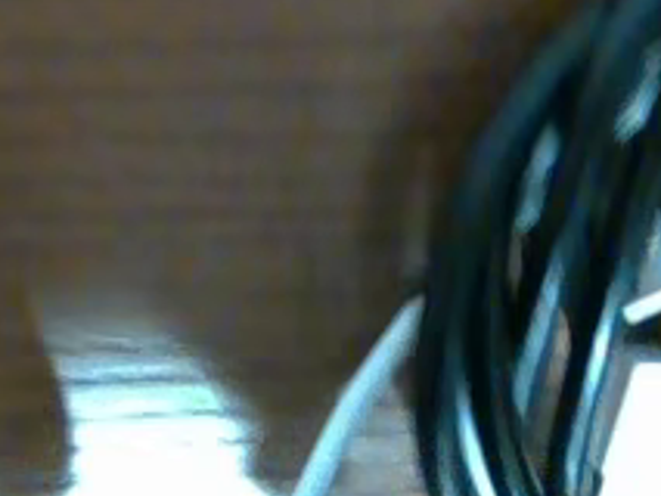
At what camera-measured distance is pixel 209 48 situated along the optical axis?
3.54 inches

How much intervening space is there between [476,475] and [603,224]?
0.027 metres

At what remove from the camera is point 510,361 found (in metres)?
0.101

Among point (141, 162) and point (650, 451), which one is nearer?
point (141, 162)

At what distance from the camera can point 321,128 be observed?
0.095 metres

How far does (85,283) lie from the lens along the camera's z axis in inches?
3.69

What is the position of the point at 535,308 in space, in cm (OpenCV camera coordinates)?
(1.9, 0.6, 10.0)

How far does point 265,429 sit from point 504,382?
2.4 centimetres

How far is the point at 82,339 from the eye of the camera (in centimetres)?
9.5

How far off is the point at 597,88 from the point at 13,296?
0.188 feet

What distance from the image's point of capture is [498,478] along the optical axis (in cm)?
10.3

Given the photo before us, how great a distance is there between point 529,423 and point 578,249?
18mm

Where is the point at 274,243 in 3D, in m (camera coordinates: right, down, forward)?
(-0.006, 0.000, 0.098)

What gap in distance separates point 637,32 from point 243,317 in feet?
0.148

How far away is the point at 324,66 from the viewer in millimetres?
93

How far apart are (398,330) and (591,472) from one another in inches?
1.11

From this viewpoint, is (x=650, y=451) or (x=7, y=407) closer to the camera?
(x=7, y=407)

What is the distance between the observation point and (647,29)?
0.096 meters

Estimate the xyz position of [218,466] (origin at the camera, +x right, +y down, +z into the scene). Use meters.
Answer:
(-0.012, 0.022, 0.104)

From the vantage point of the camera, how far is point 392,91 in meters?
0.096
